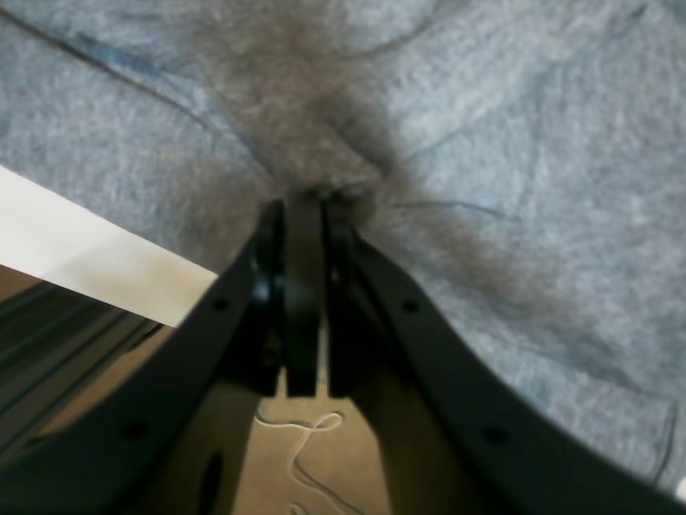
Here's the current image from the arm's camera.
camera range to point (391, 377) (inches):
3.1
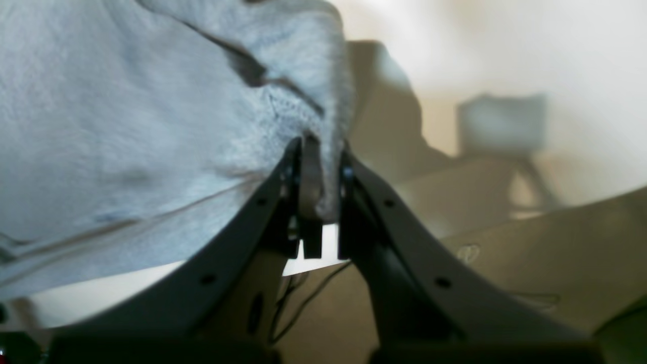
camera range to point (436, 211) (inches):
7.9
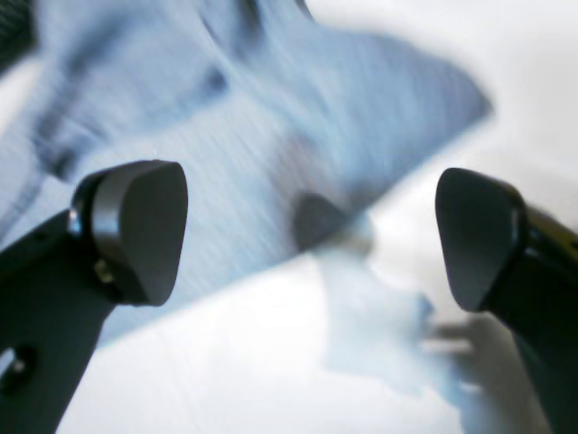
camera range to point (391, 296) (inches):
6.5
